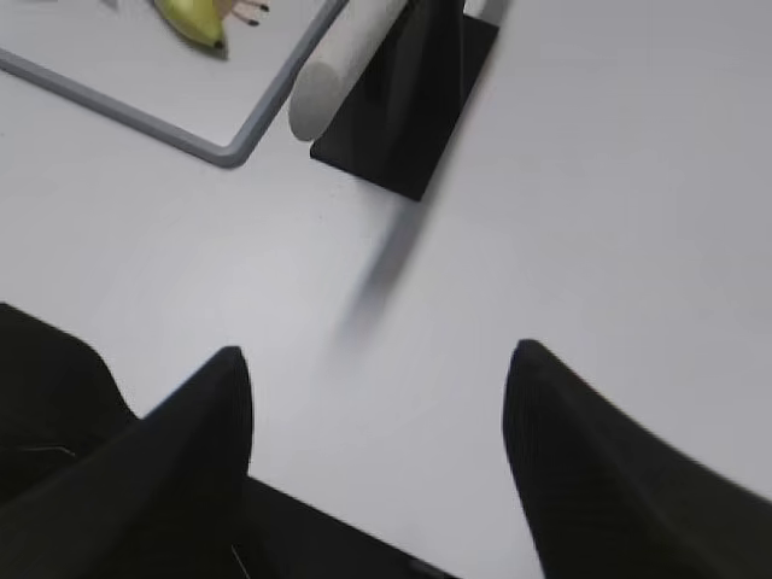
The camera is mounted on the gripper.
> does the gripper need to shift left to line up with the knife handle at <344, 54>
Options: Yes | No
Yes
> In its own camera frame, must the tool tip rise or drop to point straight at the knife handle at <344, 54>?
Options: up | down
up
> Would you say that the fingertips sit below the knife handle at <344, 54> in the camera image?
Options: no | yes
yes
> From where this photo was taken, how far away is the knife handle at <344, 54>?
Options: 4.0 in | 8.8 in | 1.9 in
8.8 in
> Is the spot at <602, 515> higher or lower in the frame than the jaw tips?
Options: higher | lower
lower
